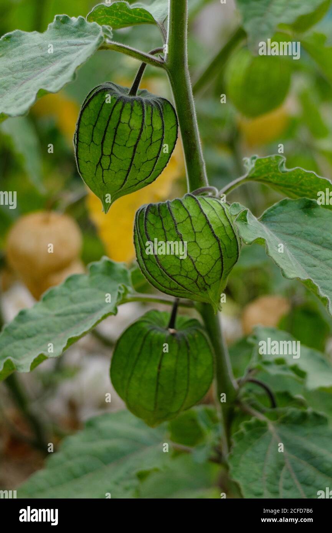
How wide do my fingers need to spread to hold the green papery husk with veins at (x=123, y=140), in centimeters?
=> 3.8 cm
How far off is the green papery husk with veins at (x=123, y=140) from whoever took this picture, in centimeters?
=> 25.3 cm
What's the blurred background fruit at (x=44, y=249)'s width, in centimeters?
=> 4.0 cm
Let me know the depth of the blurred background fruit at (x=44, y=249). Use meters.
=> 0.420 m
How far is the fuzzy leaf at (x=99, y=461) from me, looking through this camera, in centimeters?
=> 35.4 cm
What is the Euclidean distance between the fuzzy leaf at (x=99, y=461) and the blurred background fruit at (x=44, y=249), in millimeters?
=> 116 mm
